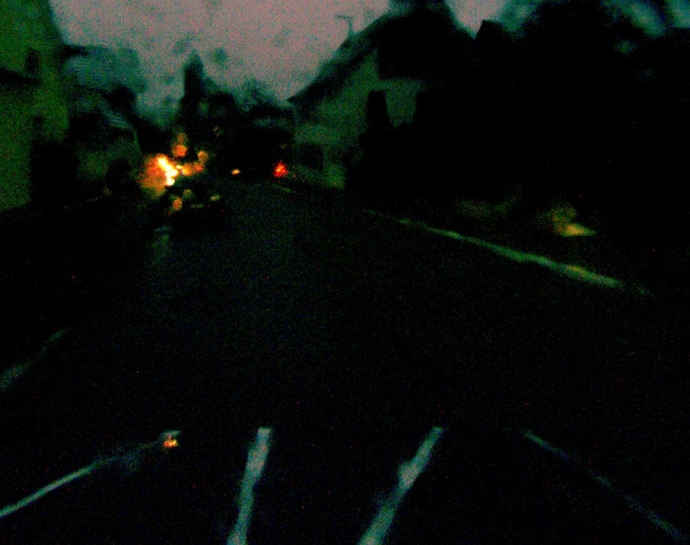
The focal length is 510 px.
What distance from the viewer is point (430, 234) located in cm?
1250

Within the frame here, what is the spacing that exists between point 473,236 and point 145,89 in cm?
2686

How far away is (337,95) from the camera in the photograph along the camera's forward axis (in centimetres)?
2590

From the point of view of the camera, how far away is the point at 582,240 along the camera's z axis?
11004mm

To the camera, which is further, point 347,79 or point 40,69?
point 347,79

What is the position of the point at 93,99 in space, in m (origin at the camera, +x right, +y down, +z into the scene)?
(-12.11, -8.14, 22.28)

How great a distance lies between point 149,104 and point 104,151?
20.0m

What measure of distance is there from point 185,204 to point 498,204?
27.4 feet

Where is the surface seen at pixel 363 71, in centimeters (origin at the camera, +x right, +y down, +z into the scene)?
(97, -978, 2435)

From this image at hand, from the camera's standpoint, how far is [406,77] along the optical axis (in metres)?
24.9

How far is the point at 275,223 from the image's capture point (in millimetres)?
14468

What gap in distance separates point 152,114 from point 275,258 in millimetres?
34944

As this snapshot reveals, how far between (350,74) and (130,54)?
19432 millimetres

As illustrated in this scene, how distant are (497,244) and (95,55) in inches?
1229

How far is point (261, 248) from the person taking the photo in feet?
34.9

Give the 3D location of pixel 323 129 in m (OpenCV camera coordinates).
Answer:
(-1.21, -8.28, 29.41)

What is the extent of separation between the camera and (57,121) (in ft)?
57.9

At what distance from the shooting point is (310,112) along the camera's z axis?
33952 mm

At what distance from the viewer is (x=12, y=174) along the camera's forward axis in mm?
11143
